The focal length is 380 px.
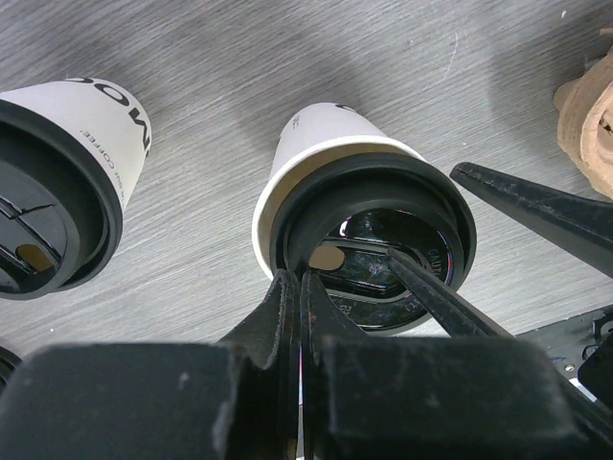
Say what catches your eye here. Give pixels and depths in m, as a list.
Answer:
- brown cardboard cup carrier (587, 105): 0.200 m

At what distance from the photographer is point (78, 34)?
0.704 ft

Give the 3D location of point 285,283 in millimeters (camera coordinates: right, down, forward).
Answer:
(-7, 17, 127)

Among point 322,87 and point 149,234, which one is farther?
point 149,234

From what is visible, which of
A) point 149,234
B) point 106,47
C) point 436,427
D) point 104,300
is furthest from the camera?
point 104,300

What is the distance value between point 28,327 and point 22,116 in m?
0.282

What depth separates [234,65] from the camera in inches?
9.05

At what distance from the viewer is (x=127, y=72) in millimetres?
227

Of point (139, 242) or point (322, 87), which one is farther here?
point (139, 242)

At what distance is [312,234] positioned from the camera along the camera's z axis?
0.431 feet

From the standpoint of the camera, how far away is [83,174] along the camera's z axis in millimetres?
147

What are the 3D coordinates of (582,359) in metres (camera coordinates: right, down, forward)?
(0.307, 0.142, 0.415)

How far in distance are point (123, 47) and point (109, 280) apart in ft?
0.607

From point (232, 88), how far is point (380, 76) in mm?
95

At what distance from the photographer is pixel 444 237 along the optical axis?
0.445ft

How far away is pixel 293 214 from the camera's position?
0.467ft

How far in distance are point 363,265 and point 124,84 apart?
191 millimetres

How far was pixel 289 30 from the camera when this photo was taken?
22.1 centimetres
